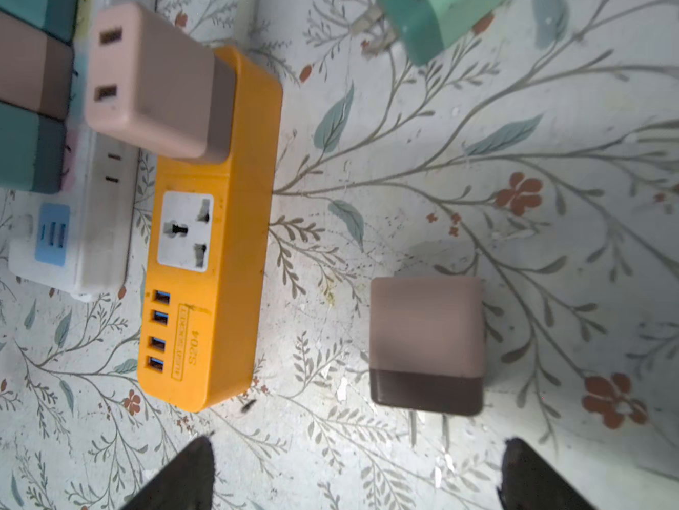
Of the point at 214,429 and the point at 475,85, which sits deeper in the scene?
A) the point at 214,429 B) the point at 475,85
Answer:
A
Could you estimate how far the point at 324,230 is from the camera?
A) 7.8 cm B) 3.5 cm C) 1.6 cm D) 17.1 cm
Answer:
D
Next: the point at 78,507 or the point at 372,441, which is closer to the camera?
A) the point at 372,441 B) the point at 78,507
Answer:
A
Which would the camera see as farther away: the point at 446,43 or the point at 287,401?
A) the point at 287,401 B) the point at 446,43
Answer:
A
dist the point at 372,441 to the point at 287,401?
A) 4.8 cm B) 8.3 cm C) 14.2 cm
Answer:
A
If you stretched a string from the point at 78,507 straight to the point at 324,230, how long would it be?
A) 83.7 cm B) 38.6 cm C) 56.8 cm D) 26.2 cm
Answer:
D
